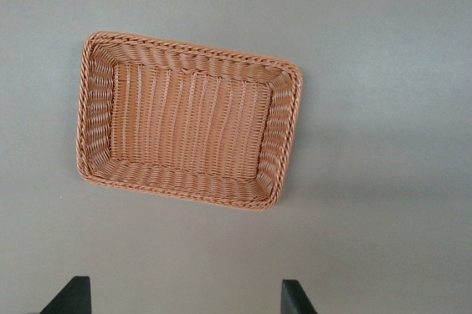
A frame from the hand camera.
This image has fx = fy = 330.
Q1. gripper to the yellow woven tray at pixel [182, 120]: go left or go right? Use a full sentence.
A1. Measured against the claw, the yellow woven tray at pixel [182, 120] lies left.

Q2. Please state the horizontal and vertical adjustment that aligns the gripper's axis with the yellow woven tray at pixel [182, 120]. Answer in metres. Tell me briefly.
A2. Move 0.033 metres to the left and 0.121 metres up.

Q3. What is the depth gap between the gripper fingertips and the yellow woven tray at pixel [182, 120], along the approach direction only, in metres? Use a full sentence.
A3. Along the gripper's pointing direction, the yellow woven tray at pixel [182, 120] lies ahead of the fingertips by 0.420 metres.

